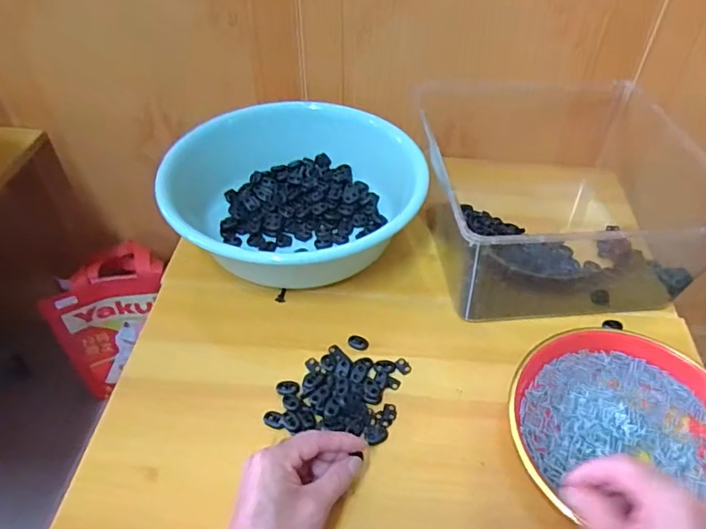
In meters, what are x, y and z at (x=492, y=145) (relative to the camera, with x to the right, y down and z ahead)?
(0.202, -0.170, 0.759)

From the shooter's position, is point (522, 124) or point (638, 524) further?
point (522, 124)

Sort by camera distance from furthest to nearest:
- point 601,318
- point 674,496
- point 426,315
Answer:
1. point 426,315
2. point 601,318
3. point 674,496

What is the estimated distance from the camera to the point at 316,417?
1.633ft

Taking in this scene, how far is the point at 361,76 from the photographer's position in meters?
0.721

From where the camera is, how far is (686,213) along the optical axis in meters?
0.740

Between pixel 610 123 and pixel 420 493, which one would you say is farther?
pixel 610 123

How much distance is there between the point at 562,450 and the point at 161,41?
935 millimetres

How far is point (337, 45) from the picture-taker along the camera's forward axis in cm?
70.1

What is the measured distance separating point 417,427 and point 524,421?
10.1 cm

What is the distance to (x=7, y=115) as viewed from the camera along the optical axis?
83.5 centimetres

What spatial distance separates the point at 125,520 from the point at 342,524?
0.611 feet

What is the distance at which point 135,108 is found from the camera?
0.983 meters

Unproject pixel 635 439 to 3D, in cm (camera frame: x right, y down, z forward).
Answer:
(25.7, 15.9, 46.1)

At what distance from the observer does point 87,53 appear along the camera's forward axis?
0.853 metres

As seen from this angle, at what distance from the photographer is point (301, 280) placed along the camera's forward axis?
0.605 meters

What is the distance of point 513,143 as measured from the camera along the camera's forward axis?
758 mm

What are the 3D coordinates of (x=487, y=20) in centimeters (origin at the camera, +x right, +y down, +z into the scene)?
(16.9, -30.2, 66.0)

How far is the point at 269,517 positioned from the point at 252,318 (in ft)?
0.866

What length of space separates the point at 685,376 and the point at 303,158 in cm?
52.9

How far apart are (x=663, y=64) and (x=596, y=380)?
43.3 centimetres

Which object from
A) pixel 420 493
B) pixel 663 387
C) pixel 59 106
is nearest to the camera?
pixel 420 493

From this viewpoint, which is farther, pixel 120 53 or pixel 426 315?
pixel 120 53
